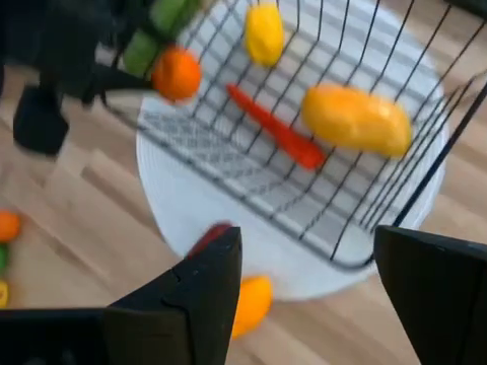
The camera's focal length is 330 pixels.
the yellow mango-shaped fruit at pixel (350, 117) ahead of fingertips along the gripper's pointing direction: 23.0 cm
the basket at pixel (364, 49) from gripper fingertips: 31.2 cm
the yellow mango-shaped fruit at pixel (350, 117) lateral side vs the fingertips: Right
